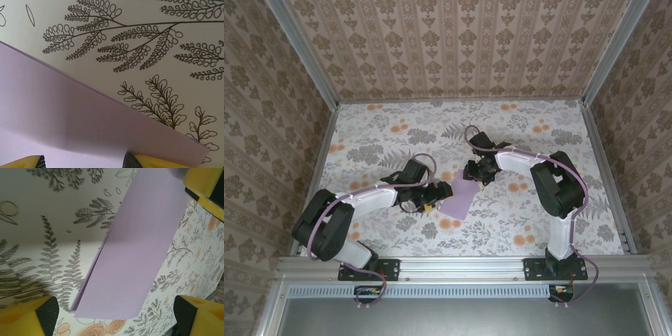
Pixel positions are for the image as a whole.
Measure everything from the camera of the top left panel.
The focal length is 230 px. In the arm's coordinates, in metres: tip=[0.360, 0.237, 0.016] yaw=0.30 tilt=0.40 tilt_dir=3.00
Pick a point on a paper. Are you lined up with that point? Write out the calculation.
Paper: pixel (42, 107)
Spot straight below the gripper: (91, 158)
Gap right in the picture ≈ -0.022 m
Gap up in the picture ≈ 0.020 m
Picture right, in the arm's axes = (cos(yaw), sin(yaw)) = (cos(0.30), sin(0.30)) = (0.955, 0.296)
Picture up, in the arm's axes = (-sin(yaw), cos(yaw)) = (-0.296, 0.955)
Move = gap right × picture right + gap up × picture up = -0.022 × (0.955, 0.296) + 0.020 × (-0.296, 0.955) = (-0.027, 0.013) m
Target = tip + move = (0.360, 0.237) + (-0.027, 0.013) = (0.333, 0.250) m
Distance to move = √((-0.027)² + 0.013²) = 0.030 m
Lined up (within 0.02 m)? 0.030 ≥ 0.02, so no
